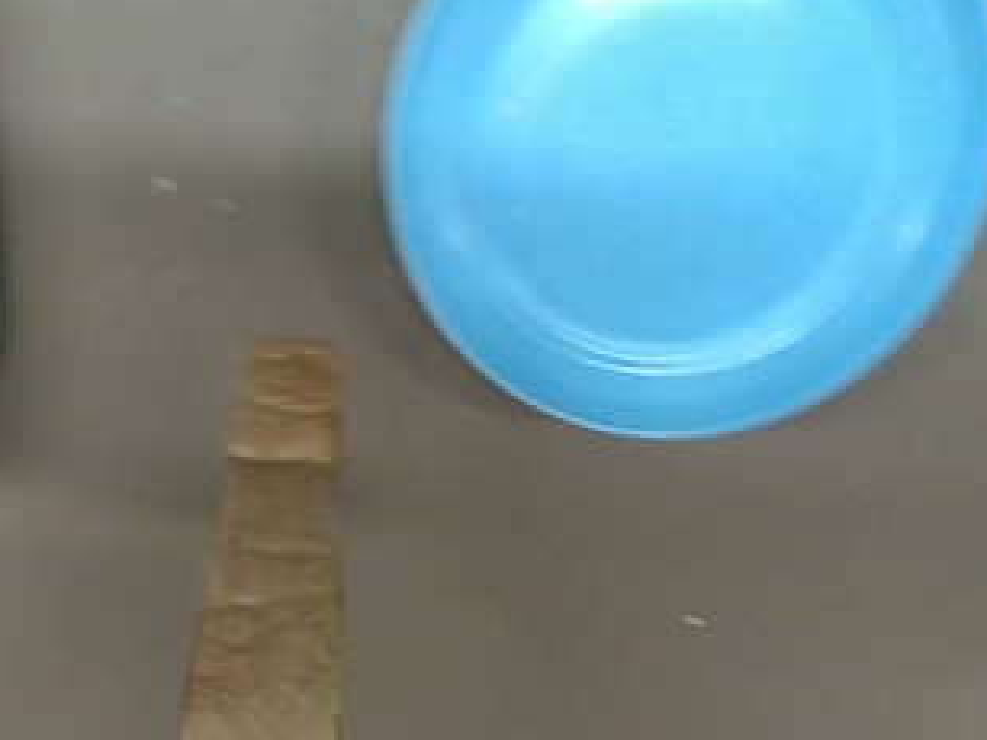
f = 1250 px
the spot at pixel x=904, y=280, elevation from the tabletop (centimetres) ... 1.9
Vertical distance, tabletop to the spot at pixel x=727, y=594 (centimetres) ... 0.0
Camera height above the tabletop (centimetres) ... 45.7
